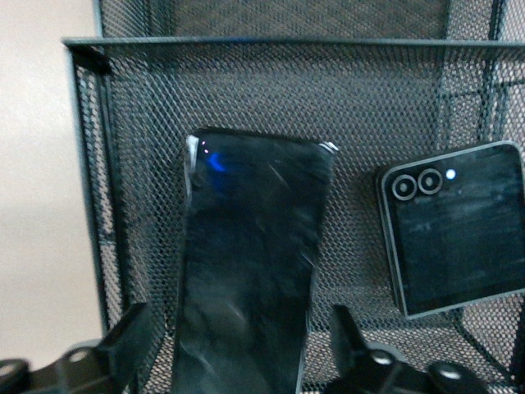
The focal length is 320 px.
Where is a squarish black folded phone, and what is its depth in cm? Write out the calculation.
Pixel: (454, 229)
Opposite edges: (445, 151), (470, 303)
Apparent size = sqrt((470 - 445)^2 + (303 - 151)^2) = 154 px
True size: about 8.3 cm
Depth = focal length * true size / apparent size = 320 * 8.3 / 154 = 17.2 cm
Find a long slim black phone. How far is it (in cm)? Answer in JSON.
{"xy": [251, 271], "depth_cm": 15.5}
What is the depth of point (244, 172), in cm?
14.7
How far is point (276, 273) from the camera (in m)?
0.155
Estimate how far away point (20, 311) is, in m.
0.307
